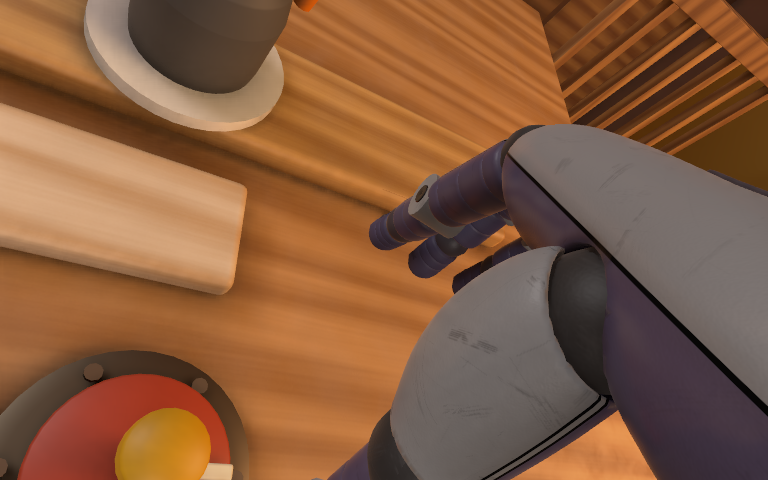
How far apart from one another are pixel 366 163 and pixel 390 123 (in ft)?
0.291

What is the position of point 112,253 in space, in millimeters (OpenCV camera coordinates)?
(-205, 10, 380)

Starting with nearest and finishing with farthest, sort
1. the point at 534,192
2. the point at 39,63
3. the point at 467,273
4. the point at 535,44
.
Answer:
1. the point at 534,192
2. the point at 467,273
3. the point at 39,63
4. the point at 535,44

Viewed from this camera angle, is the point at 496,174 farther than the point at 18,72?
No

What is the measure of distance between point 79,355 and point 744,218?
40.8 cm

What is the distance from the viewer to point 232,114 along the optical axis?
478 mm

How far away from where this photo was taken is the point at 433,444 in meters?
0.092

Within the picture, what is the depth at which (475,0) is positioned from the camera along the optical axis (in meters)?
1.047

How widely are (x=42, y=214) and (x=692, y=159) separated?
84.24 inches

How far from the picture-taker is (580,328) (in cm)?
7.6

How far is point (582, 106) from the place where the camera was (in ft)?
4.462

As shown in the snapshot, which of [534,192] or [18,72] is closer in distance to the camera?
[534,192]

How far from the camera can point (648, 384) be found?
2.44 inches

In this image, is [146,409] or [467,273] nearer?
[467,273]

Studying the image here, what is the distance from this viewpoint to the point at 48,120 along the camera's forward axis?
39.8 cm

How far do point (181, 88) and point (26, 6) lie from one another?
135mm

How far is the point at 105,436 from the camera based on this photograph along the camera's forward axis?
303mm

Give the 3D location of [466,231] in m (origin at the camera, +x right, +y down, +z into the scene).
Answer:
(0.033, -0.003, 0.204)

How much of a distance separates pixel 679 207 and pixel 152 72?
1.551ft

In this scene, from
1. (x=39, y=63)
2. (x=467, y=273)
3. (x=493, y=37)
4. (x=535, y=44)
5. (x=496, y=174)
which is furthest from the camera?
(x=535, y=44)

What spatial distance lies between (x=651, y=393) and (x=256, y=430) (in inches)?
15.61

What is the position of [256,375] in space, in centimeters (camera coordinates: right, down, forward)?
(-10.9, 11.6, 42.8)

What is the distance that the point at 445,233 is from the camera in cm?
18.1
